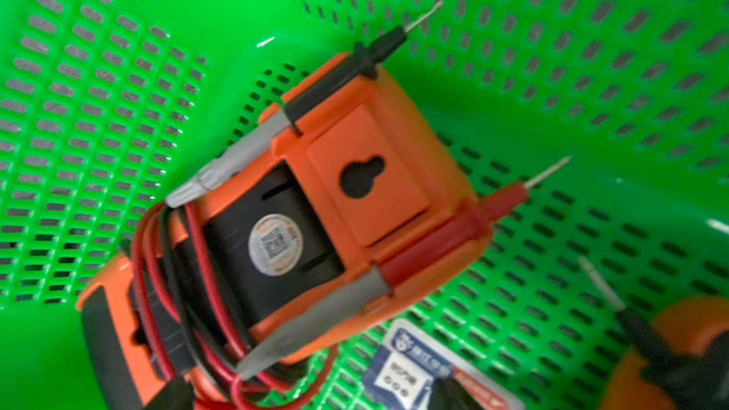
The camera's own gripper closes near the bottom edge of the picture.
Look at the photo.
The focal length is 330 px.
Q: What's the left/right, up/down, in/out move that gets the jaws onto the green basket at 619,40 in centimeters? No need to be exact. Positive means left and down and forward.
A: -8, -8, 4
Q: Is the label at 277,243 higher or lower than the gripper's aim point in the wrist camera, and by what distance in centimeters? No need to be exact. Count down as positive.
A: -3
Q: if the hand moves 7 cm straight ahead, does it still fall short of the label at 277,243
A: no
Q: can u tell if the label at 277,243 is left or right of gripper
A: left
